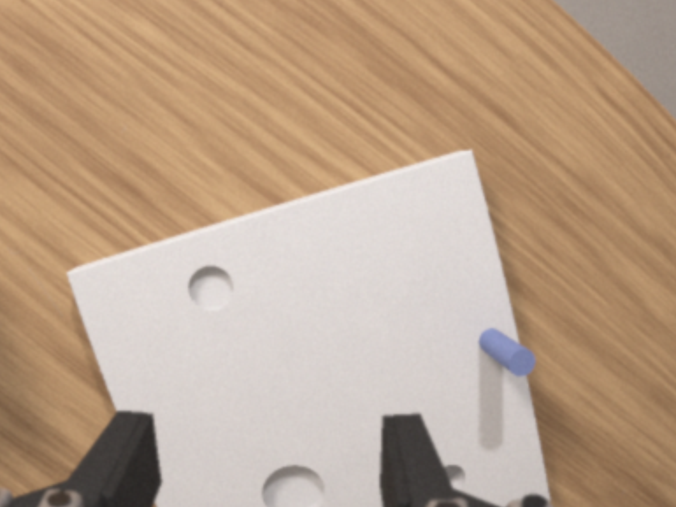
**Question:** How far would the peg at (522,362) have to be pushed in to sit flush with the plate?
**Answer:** 1.2 inches.

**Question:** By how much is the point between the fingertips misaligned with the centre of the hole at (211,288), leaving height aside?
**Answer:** 1.1 inches.

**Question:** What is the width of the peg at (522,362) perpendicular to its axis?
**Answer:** 0.4 inches.

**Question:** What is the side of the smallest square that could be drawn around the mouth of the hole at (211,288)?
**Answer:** 0.6 inches.

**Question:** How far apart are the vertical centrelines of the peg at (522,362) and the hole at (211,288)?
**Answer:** 4.3 inches.

